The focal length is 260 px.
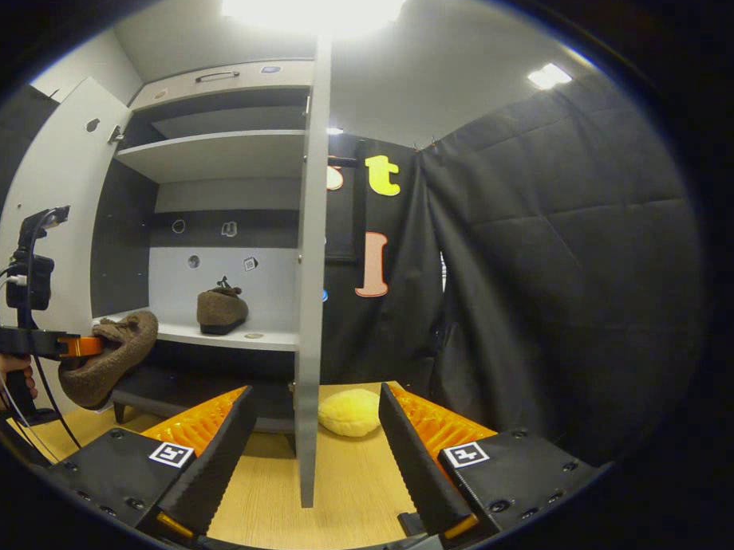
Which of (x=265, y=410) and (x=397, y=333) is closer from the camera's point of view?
(x=265, y=410)

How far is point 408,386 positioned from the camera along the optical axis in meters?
1.068

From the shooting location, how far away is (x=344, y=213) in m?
1.001

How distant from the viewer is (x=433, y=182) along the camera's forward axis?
3.709 feet

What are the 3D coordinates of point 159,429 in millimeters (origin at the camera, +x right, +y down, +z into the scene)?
(-84, 77, 61)

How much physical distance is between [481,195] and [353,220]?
531mm

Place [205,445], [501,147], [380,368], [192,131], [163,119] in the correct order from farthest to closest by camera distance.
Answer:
[380,368]
[501,147]
[192,131]
[163,119]
[205,445]

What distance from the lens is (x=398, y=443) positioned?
9.7 cm

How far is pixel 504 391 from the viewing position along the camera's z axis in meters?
0.713

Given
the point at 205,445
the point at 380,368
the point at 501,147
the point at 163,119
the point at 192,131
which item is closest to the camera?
the point at 205,445

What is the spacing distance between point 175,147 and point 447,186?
40.54 inches

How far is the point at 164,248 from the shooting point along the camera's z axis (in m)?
0.580

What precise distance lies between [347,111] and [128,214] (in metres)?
1.155

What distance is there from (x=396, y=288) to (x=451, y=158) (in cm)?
71.7

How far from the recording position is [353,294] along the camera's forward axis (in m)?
1.005

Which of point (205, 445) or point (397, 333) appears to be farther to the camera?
point (397, 333)

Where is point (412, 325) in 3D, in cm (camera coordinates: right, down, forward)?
(20.4, 24.8, 109.0)

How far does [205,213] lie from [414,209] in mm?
889

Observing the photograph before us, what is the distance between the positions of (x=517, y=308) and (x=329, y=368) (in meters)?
0.768

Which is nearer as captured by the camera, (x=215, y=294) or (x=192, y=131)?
(x=215, y=294)

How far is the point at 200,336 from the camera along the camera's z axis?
0.372 meters

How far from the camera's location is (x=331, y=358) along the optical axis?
0.981 metres

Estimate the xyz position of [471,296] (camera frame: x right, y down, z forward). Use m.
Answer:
(0.413, 0.092, 0.933)
